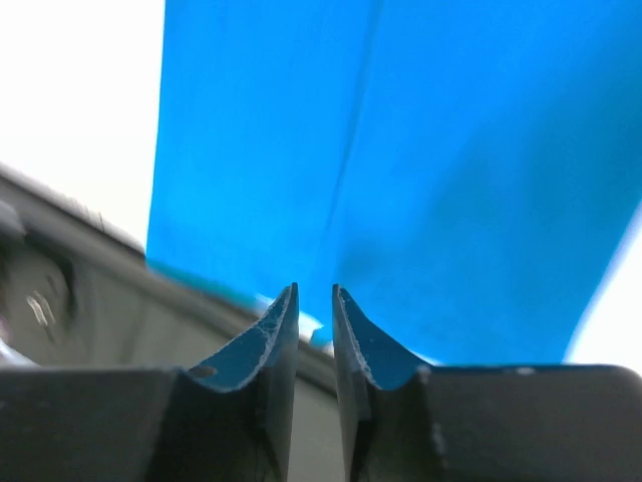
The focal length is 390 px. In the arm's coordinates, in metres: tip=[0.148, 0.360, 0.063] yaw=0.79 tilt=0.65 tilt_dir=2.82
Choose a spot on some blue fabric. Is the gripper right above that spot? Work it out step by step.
Blue fabric: pixel (433, 156)
Where the gripper would land: (344, 258)
Error right in the picture ≈ 0.039 m
Error up in the picture ≈ 0.050 m
Picture right, in the arm's axes = (cos(yaw), sin(yaw)) = (cos(0.79), sin(0.79)) = (0.704, 0.710)
Picture up, in the arm's axes = (-sin(yaw), cos(yaw)) = (-0.710, 0.704)
Move = error right · picture right + error up · picture up = 0.039 · (0.704, 0.710) + 0.050 · (-0.710, 0.704) = (-0.008, 0.063) m
Target = tip + move = (0.148, 0.360) + (-0.008, 0.063) = (0.140, 0.423) m
Length of the move = √((-0.008)² + 0.063²) = 0.064 m
Lined up (within 0.02 m)? 0.064 ≥ 0.02, so no
